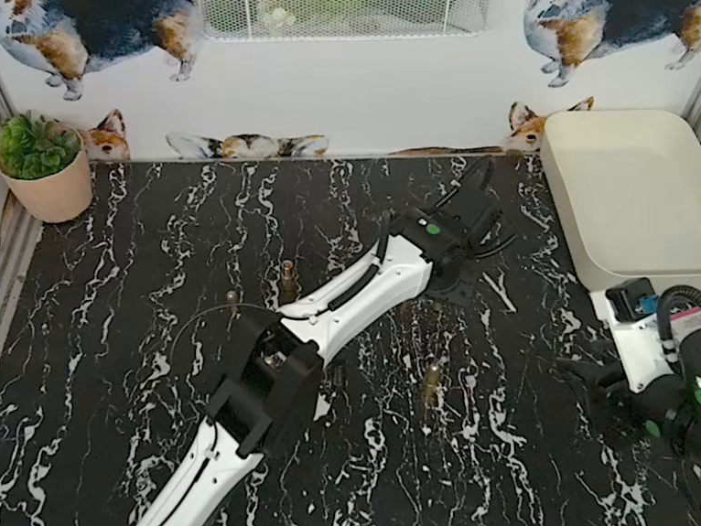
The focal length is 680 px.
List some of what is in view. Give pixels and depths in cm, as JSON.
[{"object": "potted green plant", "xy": [44, 163], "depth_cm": 105.6}]
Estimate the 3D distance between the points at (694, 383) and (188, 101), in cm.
89.9
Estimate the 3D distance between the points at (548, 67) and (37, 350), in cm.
92.6
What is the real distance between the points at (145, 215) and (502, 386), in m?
0.643
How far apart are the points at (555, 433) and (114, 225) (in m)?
0.756
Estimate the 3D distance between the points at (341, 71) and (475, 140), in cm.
29.5
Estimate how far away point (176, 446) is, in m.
0.903
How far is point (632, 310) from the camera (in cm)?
57.6
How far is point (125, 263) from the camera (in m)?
1.099
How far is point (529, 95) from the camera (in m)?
1.186
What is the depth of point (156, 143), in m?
1.257
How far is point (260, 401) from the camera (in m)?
0.646
